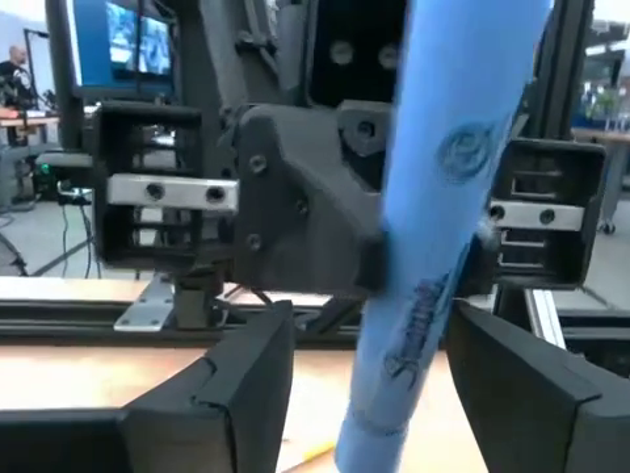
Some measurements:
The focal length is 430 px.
Question: Which direction and how far sideways to align the fingertips with the blue marker?
Answer: 1.2 cm right

Question: How much higher or lower than the tool line is the blue marker, as seen by the wrist camera?
(A) 6.2 cm up
(B) 6.2 cm down
Answer: A

